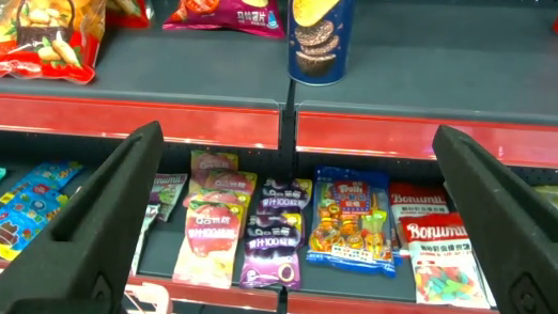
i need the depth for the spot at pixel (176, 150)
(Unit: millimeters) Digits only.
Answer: 828
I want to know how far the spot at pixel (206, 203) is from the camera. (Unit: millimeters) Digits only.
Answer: 724
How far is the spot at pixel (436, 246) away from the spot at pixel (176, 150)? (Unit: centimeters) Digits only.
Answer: 58.7
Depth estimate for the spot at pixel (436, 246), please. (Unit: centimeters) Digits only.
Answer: 66.8
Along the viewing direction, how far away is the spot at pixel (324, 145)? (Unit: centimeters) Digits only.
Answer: 35.4
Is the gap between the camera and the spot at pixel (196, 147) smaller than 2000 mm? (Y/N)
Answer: Y.
